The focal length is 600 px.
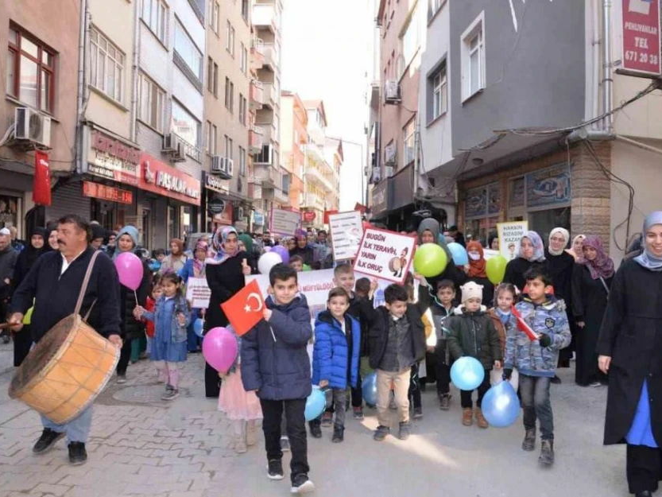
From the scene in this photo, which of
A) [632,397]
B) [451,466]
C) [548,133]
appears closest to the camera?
[632,397]

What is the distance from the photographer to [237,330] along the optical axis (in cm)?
410

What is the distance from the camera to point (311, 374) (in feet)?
17.3

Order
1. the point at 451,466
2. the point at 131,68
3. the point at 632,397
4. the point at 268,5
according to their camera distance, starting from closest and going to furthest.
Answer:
the point at 632,397, the point at 451,466, the point at 131,68, the point at 268,5

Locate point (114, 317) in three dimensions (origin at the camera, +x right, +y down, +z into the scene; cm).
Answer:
(-180, 57, 500)

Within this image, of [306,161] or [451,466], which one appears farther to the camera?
[306,161]

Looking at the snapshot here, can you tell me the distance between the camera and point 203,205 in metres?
32.1

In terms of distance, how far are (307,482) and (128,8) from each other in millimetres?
18357

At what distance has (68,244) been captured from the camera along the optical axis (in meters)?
4.87

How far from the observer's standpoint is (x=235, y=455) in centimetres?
507

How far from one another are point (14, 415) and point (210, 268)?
2.41m

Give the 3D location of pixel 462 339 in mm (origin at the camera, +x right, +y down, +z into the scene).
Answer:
(1331, 922, 5976)

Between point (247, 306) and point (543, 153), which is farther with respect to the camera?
point (543, 153)

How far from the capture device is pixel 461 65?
1401cm

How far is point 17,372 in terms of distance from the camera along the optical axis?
14.7 ft

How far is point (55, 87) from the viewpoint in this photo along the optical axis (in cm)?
1470

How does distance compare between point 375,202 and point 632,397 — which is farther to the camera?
point 375,202

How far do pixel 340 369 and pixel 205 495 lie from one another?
1.67 meters

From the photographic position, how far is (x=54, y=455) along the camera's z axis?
16.3 ft

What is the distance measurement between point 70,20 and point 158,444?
1330 cm

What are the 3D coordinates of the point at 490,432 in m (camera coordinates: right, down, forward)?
(1.53, 1.76, 5.65)

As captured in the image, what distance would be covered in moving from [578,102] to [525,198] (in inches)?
127

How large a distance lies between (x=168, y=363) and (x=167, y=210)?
2008 centimetres
